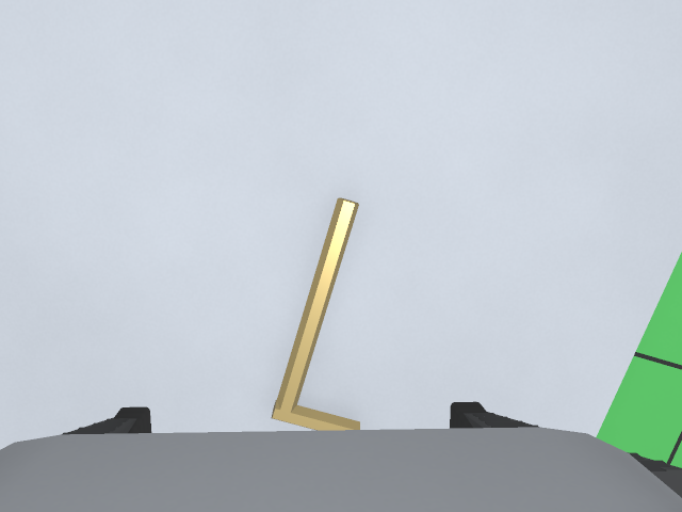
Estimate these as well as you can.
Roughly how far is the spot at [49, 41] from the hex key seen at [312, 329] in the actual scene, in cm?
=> It comes to 9.1 cm.
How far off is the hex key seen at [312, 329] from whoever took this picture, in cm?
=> 12.4 cm or so.
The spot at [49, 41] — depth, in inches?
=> 4.4 in from the camera.
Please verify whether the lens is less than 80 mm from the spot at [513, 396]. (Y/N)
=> N.
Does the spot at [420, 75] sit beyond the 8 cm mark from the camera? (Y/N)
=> Y.
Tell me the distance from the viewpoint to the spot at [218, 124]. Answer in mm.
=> Somewhere near 118 mm.
